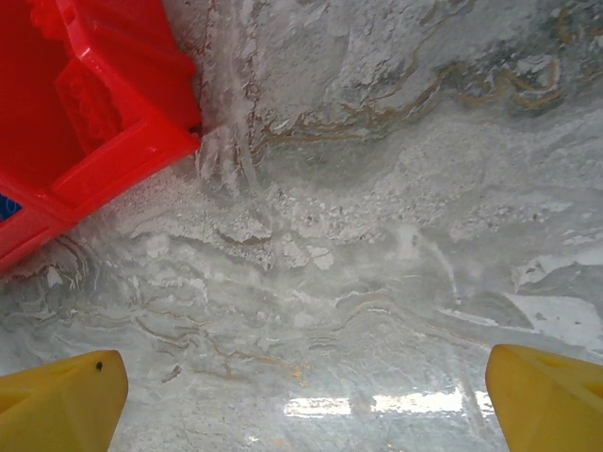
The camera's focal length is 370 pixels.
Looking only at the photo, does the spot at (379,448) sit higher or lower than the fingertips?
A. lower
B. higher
A
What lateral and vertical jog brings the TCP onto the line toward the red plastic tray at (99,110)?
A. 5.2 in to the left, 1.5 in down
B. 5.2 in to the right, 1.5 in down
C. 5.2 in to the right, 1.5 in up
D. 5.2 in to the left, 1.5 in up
D
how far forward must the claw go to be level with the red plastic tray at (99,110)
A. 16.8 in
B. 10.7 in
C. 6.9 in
C
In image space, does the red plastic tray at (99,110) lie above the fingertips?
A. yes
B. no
A
